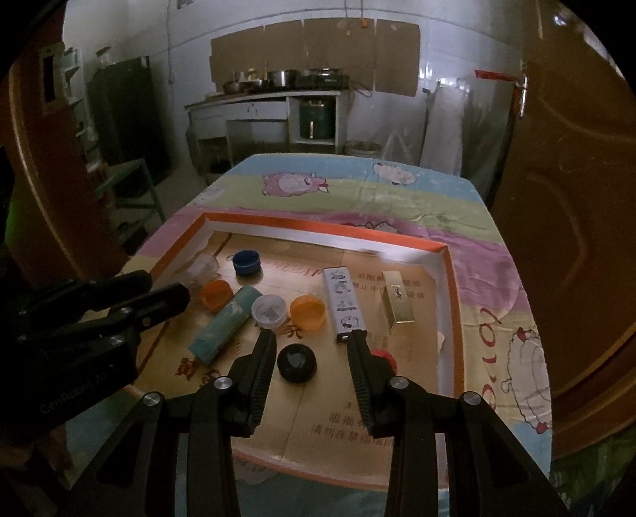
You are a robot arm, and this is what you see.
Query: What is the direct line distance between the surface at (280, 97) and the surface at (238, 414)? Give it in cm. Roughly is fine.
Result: Somewhere around 171 centimeters.
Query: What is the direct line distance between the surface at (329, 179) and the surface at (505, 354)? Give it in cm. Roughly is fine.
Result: Somewhere around 38 centimeters.
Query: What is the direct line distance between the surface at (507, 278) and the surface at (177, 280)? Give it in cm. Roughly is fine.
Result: Somewhere around 40 centimeters.
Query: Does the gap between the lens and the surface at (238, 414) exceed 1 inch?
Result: yes
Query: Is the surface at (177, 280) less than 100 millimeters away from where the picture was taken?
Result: no
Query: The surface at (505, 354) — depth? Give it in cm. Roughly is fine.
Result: Around 17 centimeters.
